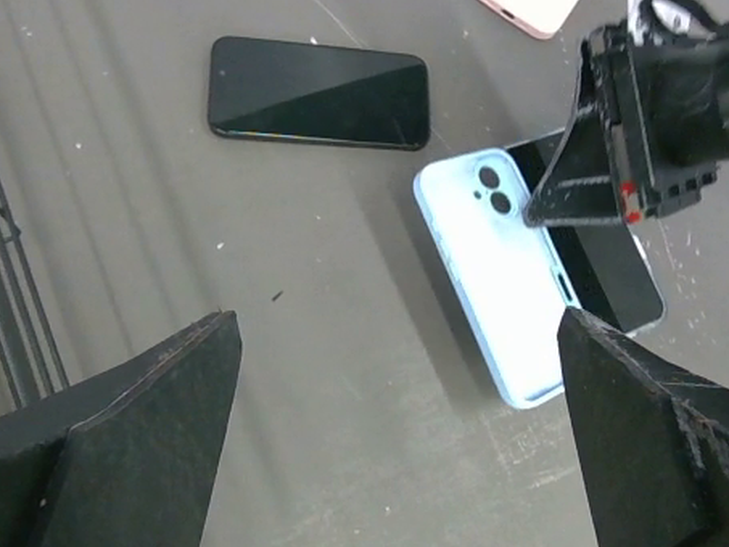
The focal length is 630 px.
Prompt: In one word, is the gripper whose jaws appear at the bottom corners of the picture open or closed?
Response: Open

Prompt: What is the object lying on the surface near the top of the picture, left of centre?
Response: A black phone

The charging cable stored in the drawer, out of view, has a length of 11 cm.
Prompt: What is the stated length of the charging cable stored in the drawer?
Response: The charging cable is stated to be 11 cm long.

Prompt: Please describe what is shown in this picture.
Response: The picture shows a grey surface with dark phones and a light blue phone case on it, with a pair of black gripper jaws at the bottom and another black gripper reaching in from the right.

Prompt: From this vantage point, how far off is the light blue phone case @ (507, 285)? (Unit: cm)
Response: about 37.9 centimeters

